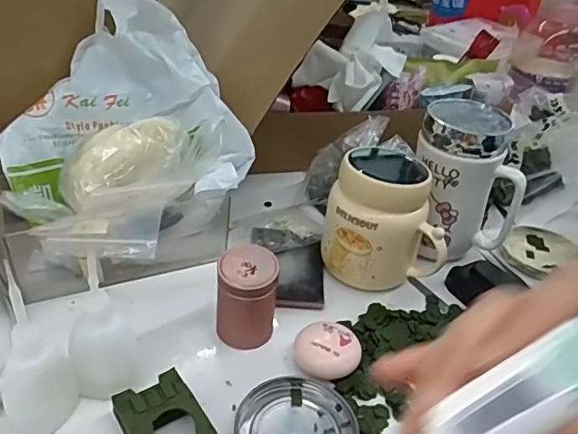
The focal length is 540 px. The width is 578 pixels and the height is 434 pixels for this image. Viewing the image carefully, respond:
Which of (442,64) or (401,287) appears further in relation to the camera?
(442,64)

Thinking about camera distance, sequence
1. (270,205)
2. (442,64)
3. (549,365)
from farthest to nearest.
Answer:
(442,64) > (270,205) > (549,365)

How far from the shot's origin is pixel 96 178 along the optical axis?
408 mm

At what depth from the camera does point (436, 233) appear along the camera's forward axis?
1.436ft

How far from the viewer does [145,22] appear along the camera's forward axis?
1.624 ft

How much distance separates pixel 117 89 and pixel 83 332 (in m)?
0.24

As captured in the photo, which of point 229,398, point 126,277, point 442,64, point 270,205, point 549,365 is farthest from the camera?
point 442,64

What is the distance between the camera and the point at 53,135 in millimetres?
453

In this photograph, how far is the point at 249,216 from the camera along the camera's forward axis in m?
0.55

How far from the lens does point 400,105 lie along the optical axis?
2.084ft

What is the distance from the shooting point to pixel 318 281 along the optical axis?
0.47 m

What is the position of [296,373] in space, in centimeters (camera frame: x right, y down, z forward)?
(0.5, 11.3, 39.1)

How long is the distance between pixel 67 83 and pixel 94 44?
0.164 ft

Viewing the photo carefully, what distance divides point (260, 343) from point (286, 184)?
0.25 metres

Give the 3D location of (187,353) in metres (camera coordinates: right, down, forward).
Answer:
(-0.077, 0.103, 0.407)

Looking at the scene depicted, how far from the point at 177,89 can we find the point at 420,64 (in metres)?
0.30

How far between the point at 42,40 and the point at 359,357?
0.38 m

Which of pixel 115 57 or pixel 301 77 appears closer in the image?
pixel 115 57

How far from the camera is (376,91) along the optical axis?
61.5 cm

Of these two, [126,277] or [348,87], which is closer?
[126,277]

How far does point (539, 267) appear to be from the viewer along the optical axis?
520 millimetres

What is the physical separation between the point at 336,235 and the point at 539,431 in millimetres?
334

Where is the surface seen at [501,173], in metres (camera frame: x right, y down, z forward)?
(0.186, -0.038, 0.472)
